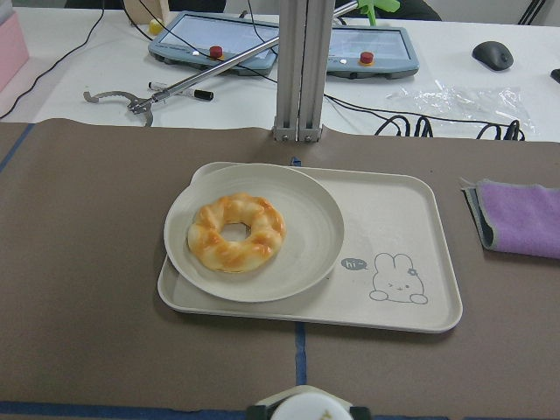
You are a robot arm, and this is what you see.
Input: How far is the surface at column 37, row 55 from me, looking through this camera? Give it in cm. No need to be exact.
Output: 96 centimeters
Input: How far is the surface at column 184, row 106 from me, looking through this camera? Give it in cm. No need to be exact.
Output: 83 centimeters
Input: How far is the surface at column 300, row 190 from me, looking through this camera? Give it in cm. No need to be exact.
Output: 51 centimeters
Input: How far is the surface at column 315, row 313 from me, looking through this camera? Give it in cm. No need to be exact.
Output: 40 centimeters
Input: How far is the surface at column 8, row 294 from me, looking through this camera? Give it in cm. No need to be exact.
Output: 41 centimeters
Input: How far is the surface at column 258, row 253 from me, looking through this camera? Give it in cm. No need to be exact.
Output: 42 centimeters
